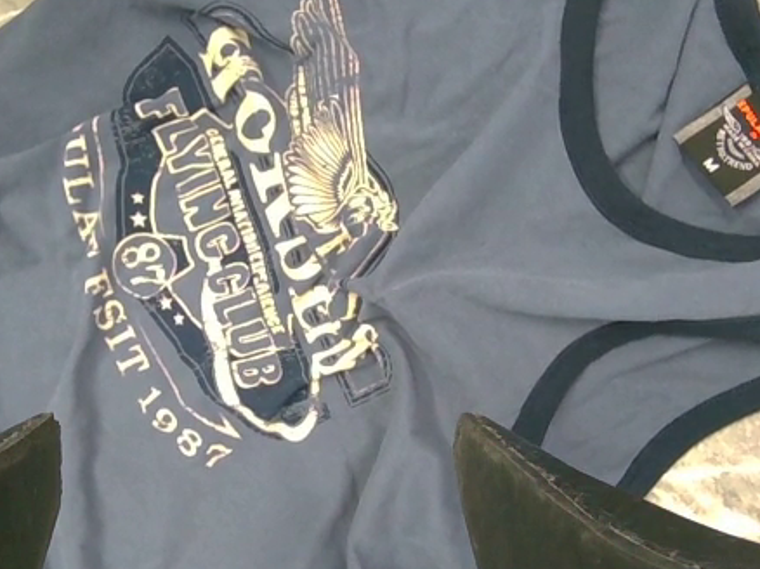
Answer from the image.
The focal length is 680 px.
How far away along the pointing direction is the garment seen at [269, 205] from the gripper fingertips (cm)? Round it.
The garment: 20 cm.
